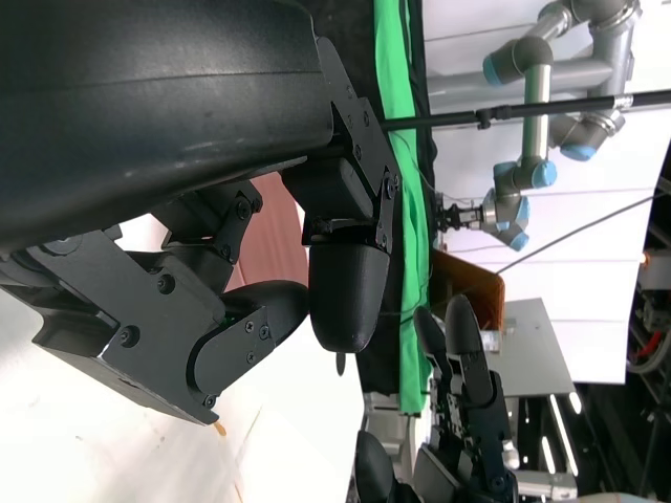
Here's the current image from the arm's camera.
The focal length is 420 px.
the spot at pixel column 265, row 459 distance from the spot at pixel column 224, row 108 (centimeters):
42
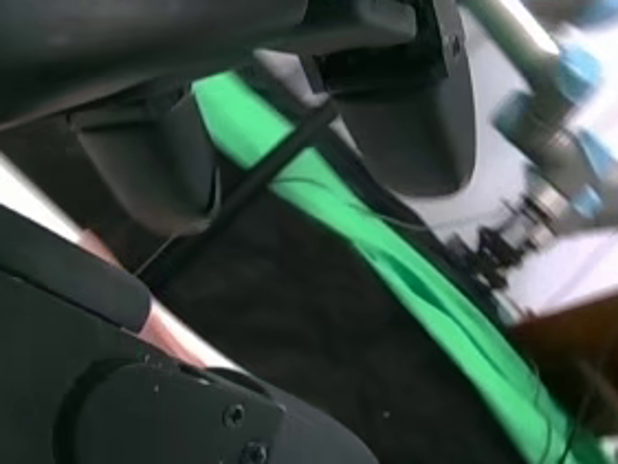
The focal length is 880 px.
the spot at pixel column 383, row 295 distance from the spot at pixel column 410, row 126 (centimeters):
77
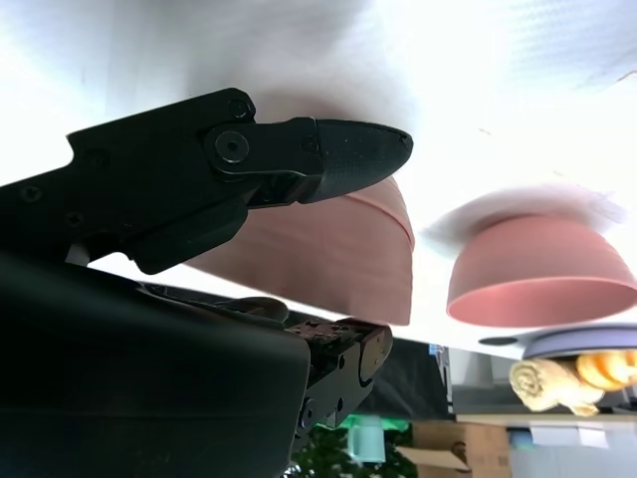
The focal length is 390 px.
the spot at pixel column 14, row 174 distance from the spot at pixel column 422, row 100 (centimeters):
26
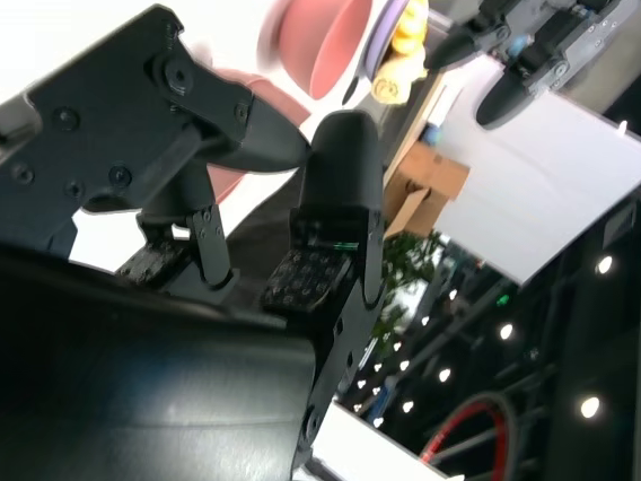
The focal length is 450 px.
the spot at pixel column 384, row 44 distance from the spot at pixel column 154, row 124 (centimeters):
67
